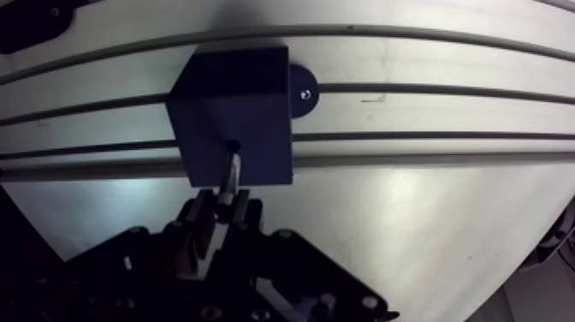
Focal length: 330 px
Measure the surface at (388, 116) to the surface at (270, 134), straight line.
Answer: approx. 126mm
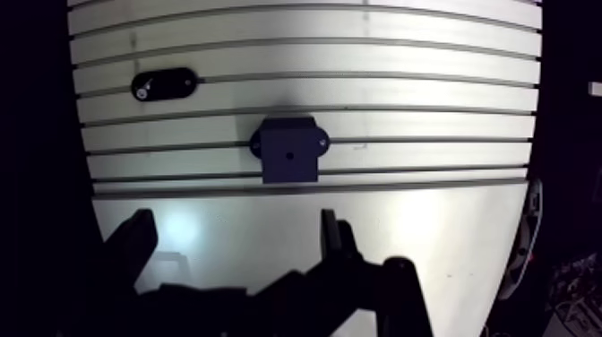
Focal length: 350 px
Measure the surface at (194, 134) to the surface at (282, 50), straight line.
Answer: approx. 181mm
